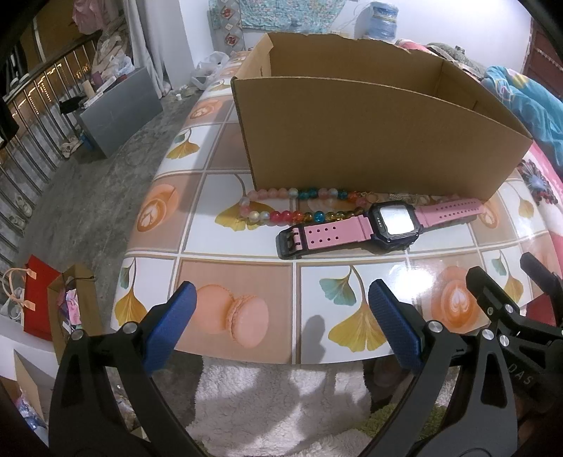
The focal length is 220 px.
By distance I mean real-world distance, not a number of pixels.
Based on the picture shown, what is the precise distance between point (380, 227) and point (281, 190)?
0.093 m

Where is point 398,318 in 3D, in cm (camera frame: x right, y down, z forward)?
(4.7, 3.9, 7.3)

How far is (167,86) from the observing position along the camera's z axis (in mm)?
1384

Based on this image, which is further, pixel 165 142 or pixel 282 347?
pixel 165 142

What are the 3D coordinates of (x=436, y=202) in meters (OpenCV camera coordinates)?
(0.164, -0.023, 0.188)

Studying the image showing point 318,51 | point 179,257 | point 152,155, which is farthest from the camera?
point 152,155

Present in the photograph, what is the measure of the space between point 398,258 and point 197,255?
6.67 inches

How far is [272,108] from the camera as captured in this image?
0.126m

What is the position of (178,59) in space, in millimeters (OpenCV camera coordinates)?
(-836, -1320, 1205)

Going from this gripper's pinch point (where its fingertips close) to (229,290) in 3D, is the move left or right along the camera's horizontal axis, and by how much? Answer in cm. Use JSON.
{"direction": "left", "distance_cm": 4.0}

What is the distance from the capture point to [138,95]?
0.995 metres

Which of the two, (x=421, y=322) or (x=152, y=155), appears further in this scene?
(x=152, y=155)

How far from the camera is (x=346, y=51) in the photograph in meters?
0.233

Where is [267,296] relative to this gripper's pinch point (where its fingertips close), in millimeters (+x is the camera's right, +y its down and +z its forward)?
(-11, 19, 22)

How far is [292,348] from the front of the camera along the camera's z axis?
13.2 cm

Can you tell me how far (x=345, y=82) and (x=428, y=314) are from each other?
0.179 metres

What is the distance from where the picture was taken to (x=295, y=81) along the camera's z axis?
10.7 centimetres

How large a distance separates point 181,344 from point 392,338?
5.65 inches

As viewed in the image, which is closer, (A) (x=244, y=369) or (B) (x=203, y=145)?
(A) (x=244, y=369)

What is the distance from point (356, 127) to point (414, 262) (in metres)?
0.120

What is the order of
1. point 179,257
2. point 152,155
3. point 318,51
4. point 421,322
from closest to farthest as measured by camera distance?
point 421,322, point 179,257, point 318,51, point 152,155

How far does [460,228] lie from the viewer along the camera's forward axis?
17.0 cm

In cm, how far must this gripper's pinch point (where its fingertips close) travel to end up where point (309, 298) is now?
3.4

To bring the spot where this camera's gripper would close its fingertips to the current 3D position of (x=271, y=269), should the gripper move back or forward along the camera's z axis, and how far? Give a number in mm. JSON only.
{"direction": "forward", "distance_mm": 33}

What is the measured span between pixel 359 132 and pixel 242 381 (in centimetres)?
19.6

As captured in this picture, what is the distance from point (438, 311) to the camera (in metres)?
0.134

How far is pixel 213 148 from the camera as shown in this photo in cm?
24.2
